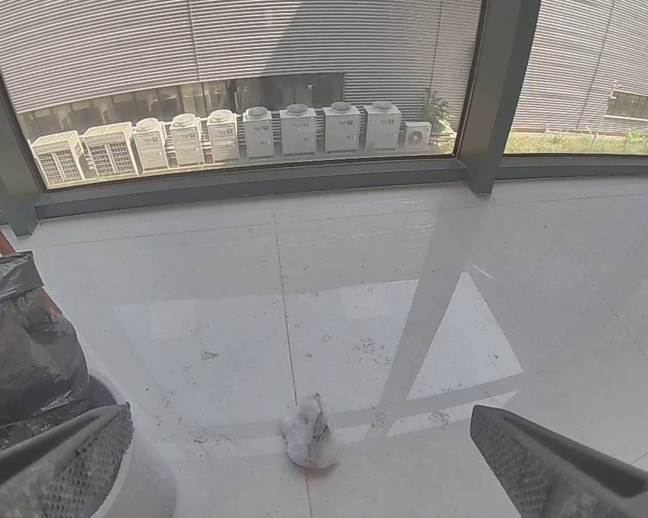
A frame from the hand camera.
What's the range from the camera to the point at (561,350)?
65.8 cm

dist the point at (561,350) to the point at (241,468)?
65.1 cm

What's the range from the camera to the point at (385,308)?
75.7 cm

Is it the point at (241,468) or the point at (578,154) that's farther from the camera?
The point at (578,154)

